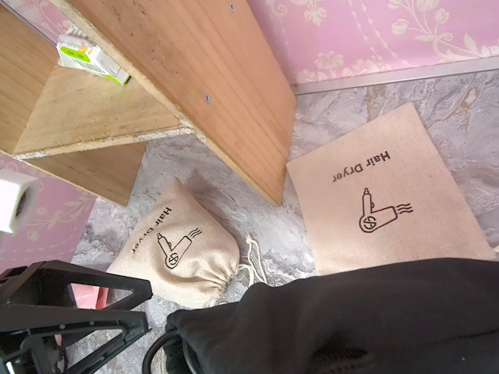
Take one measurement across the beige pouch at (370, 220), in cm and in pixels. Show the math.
Real size ≈ 20.6 cm
Endpoints: (313, 249), (453, 179)
Size in pixels = √((453 − 313)² + (249 − 179)²) = 157 px
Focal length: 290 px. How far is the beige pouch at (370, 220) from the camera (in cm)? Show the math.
Depth = focal length × real size / size in pixels = 290 × 20.6 / 157 = 38.1 cm
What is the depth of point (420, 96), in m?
0.443
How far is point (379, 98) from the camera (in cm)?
47.3
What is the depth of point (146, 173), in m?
0.662
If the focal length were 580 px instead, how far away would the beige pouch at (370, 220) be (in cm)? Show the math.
Depth = focal length × real size / size in pixels = 580 × 20.6 / 157 = 76.1 cm
